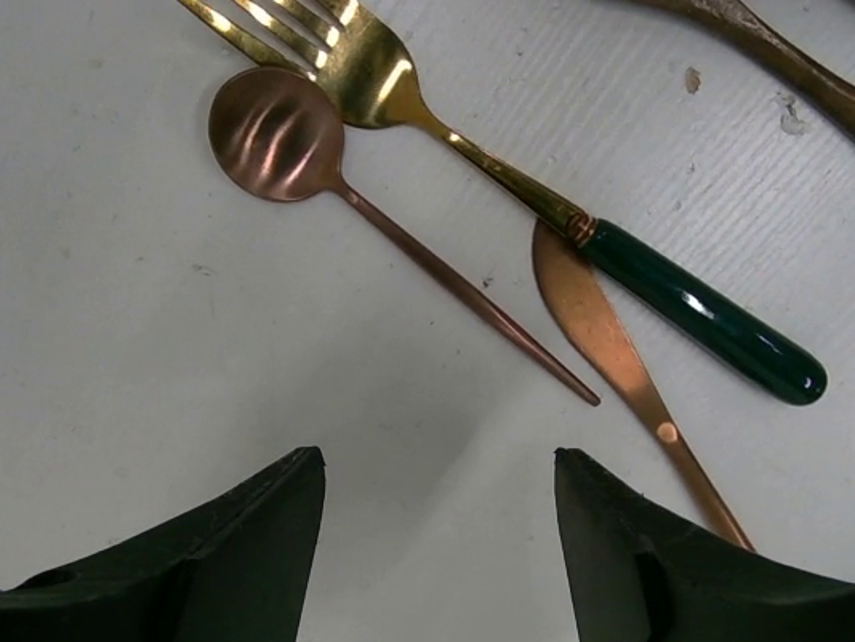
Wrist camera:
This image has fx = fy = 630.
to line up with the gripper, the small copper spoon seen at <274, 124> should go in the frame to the right.
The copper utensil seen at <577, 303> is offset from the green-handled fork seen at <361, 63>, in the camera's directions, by 2.2 in right, 2.1 in down and 1.0 in forward.
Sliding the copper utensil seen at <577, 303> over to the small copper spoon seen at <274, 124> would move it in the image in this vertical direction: up.
